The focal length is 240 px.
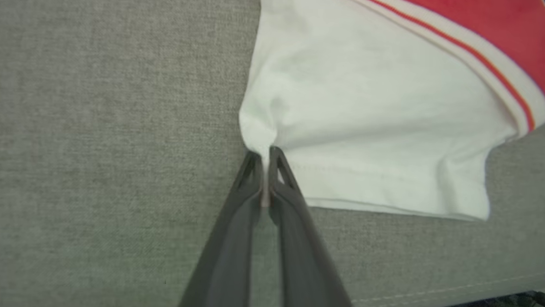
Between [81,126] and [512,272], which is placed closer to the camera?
[81,126]

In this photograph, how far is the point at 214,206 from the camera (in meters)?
0.099

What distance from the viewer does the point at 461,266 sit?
12.2 centimetres

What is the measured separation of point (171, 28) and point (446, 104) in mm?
130

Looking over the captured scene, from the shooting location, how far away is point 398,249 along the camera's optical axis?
116 millimetres

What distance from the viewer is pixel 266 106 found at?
99 mm

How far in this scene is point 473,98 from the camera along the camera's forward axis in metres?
0.110

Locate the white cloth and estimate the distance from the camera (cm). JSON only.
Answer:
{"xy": [369, 120], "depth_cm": 10.6}

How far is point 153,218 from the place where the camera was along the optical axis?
0.095 m

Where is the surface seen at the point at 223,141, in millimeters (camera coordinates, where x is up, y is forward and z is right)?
(5, 101, -21)

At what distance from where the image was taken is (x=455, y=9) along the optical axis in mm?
124

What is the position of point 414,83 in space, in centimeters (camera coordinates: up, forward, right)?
(3.2, 10.7, 6.4)

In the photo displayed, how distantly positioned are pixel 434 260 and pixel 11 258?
0.186 meters

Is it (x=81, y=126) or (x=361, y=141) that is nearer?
(x=81, y=126)

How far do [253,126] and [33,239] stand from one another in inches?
3.90

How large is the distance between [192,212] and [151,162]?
0.089ft

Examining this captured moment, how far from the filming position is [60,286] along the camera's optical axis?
3.40 inches
